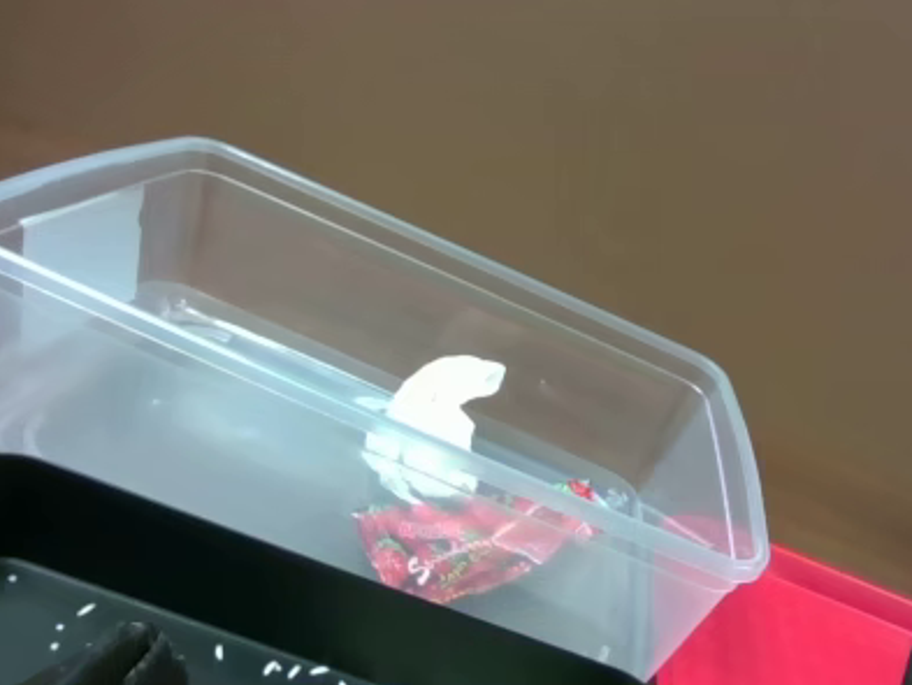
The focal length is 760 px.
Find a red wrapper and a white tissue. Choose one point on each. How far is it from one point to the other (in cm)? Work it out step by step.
Red wrapper: pixel (458, 549), depth ≈ 27.6 cm
White tissue: pixel (458, 379), depth ≈ 38.0 cm
Offset in the image plane ≈ 6.5 cm
Depth offset = 38.0 − 27.6 = 10.4 cm
Straight-line distance = √(offset in the image plane² + depth offset²) = √(6.5² + 10.4²) = 12.3 cm
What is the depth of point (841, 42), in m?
0.51
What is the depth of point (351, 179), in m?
0.58
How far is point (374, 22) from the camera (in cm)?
52.7
